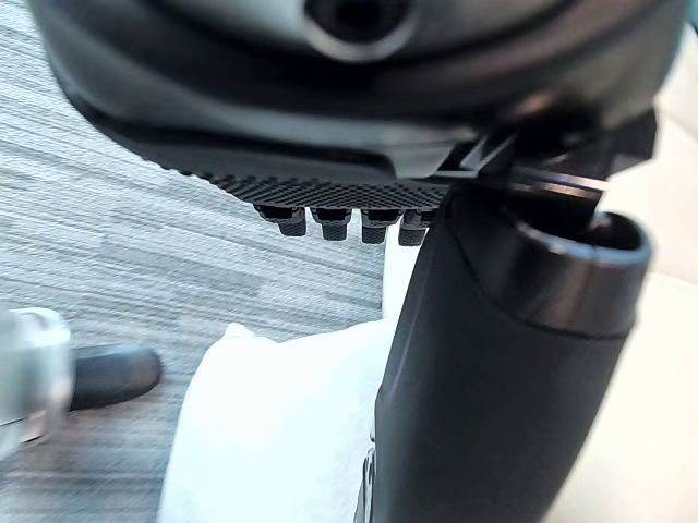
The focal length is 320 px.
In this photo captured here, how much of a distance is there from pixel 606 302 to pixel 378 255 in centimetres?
63.8

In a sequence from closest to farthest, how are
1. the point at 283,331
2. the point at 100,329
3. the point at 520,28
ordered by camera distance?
the point at 520,28 → the point at 100,329 → the point at 283,331

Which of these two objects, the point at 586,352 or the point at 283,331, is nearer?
the point at 586,352

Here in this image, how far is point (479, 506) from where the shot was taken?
0.059 metres

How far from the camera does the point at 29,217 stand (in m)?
0.429

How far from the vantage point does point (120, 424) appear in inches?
16.30

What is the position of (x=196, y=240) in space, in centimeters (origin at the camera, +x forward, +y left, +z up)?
(52.1, 26.6, 6.2)

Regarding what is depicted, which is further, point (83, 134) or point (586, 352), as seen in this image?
point (83, 134)

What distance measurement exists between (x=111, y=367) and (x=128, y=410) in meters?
0.062

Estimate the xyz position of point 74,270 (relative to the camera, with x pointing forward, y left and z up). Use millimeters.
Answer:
(437, 389, 11)

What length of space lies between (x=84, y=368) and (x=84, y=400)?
0.037 meters

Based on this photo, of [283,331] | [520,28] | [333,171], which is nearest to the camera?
[520,28]

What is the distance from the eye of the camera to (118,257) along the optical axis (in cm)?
46.6

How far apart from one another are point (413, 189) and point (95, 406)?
0.506 meters

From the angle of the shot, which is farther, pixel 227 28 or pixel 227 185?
pixel 227 185

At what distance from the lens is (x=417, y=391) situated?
6.2cm

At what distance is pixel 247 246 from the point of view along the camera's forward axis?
1.820 feet

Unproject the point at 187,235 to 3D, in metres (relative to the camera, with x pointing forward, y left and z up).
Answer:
(0.516, 0.279, 0.069)

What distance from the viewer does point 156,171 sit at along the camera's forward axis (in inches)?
20.51

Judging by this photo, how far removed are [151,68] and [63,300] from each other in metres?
0.526

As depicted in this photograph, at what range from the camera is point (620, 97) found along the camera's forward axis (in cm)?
4.5

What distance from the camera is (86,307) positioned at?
1.416 feet
